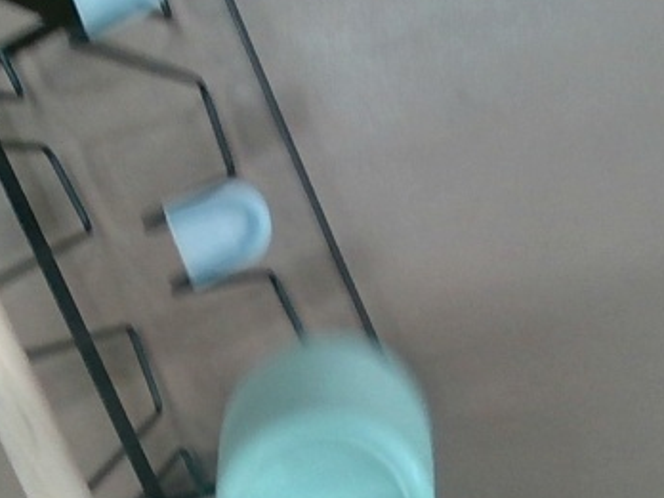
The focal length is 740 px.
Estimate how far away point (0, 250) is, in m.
0.354
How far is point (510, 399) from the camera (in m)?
0.334
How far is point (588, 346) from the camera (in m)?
0.326
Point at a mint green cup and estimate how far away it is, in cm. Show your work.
Position in the image: (323, 476)
Edge pixels: (218, 482), (432, 482)
Size in pixels = 432 - 218 = 214 px
True size ≈ 5.7 cm
Depth = focal length * true size / size in pixels = 740 * 5.7 / 214 = 19.7 cm
